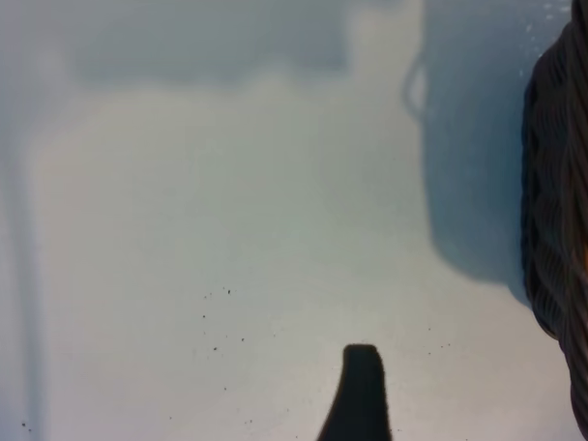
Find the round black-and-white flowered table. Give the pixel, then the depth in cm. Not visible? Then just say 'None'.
None

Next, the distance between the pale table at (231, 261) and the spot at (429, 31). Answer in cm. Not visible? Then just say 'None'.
about 16.6 centimetres

